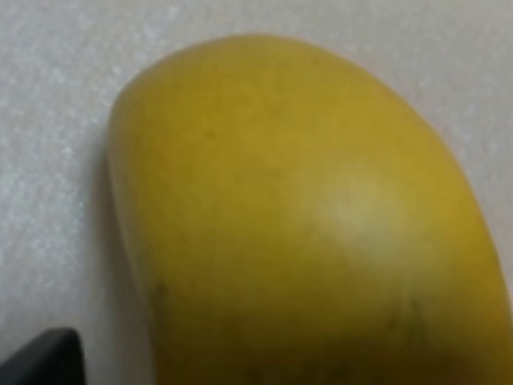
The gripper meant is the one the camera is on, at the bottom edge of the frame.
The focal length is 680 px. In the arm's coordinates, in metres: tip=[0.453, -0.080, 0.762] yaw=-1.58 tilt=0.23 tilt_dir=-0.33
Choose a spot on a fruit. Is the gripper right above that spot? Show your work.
Fruit: pixel (310, 266)
Spot straight below the gripper: (315, 368)
Offset right in the picture ≈ -0.005 m
Offset up in the picture ≈ 0.027 m
Picture right, in the arm's axes = (cos(yaw), sin(yaw)) = (cos(-1.58), sin(-1.58)) = (-0.009, -1.000)
Picture up, in the arm's axes = (-sin(yaw), cos(yaw)) = (1.000, -0.009)
Move = offset right * picture right + offset up * picture up = -0.005 * (-0.009, -1.000) + 0.027 * (1.000, -0.009) = (0.027, 0.005) m
Goal = tip + move = (0.453, -0.080) + (0.027, 0.005) = (0.480, -0.075) m
Length of the move = sqrt(0.027^2 + 0.005^2) = 0.027 m
Lined up (within 0.02 m)? 0.027 >= 0.02, so no
